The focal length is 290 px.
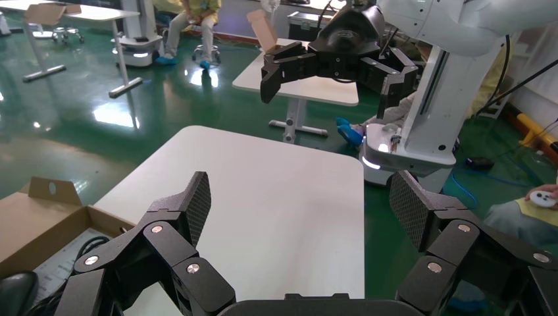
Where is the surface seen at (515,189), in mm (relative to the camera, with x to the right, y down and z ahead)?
(1907, 225, 2292)

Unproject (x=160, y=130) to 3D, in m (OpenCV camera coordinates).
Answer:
(-1.040, -0.274, 2.485)

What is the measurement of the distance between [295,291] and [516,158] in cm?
313.9

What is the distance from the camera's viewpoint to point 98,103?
282.2 centimetres

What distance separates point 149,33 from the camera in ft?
11.883

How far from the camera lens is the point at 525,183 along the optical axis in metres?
2.374

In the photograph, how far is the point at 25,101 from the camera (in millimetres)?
2749

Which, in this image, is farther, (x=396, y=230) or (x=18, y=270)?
(x=396, y=230)

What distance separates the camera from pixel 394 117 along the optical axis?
226.7 cm

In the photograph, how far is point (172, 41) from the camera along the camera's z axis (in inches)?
147.91

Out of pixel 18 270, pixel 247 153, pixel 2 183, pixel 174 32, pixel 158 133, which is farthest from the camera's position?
pixel 174 32

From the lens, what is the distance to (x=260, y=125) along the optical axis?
2681mm

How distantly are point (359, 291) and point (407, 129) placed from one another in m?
1.632

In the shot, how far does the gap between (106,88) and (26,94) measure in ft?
2.359

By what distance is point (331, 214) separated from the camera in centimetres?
67.8

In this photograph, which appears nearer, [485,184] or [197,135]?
[197,135]

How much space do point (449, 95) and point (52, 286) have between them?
1891 millimetres

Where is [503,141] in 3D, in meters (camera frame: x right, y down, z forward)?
(2.367, -0.215, 2.997)

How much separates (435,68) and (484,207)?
1.141 m

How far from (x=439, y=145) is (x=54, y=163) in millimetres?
2631

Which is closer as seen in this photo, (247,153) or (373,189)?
(247,153)

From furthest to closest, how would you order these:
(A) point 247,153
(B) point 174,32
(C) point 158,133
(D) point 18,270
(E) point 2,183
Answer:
1. (B) point 174,32
2. (C) point 158,133
3. (E) point 2,183
4. (A) point 247,153
5. (D) point 18,270

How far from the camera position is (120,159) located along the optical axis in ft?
6.870
